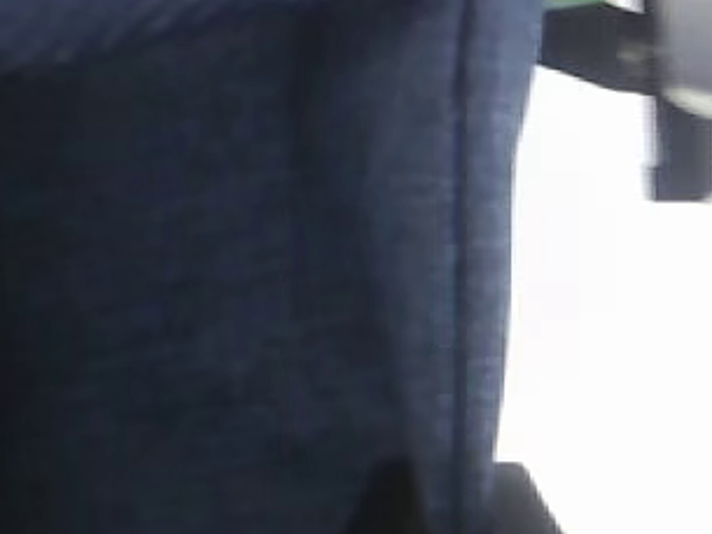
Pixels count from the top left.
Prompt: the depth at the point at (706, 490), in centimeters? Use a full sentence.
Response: Looking through the camera, the point at (706, 490) is about 66.2 centimeters away.

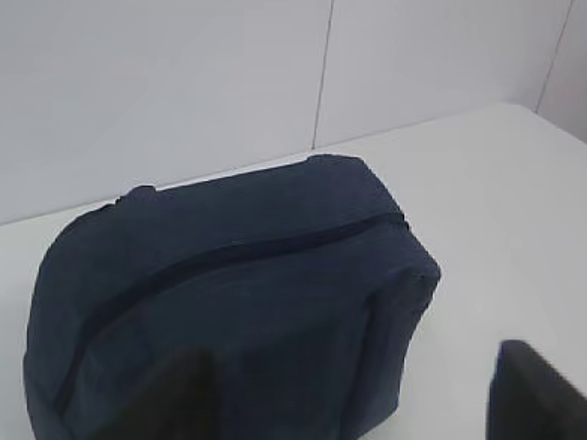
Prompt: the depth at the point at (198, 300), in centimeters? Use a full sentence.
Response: Looking through the camera, the point at (198, 300) is about 31.1 centimeters away.

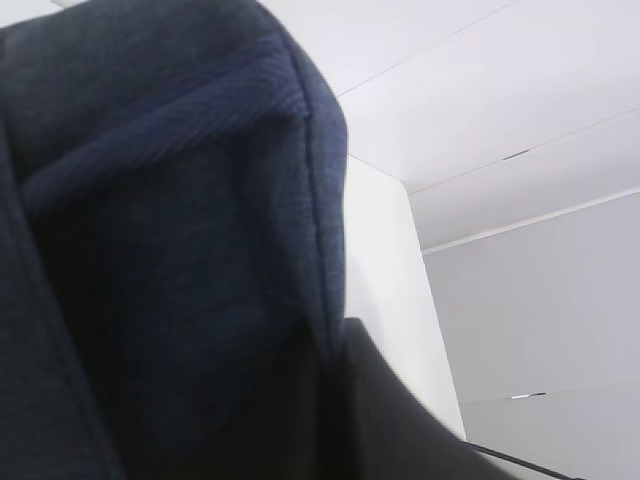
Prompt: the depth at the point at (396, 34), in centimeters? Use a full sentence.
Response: Looking through the camera, the point at (396, 34) is about 49.9 centimeters away.

